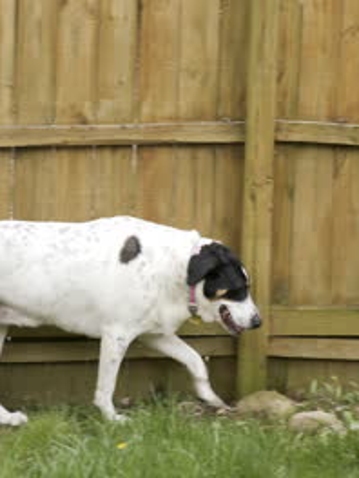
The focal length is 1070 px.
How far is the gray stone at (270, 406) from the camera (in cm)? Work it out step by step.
Edge pixels: (238, 400), (297, 409)
True size ≈ 30.8 cm
Size in the image = √((297 − 238)² + (409 − 400)²) = 60 px
Depth = focal length × true size / size in the image = 1070 × 30.8 / 60 = 549.3 cm
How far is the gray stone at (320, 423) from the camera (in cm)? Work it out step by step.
Edge pixels: (288, 420), (343, 423)
True size ≈ 25.9 cm
Size in the image = √((343 − 288)² + (423 − 420)²) = 55 px
Depth = focal length × true size / size in the image = 1070 × 25.9 / 55 = 503.9 cm
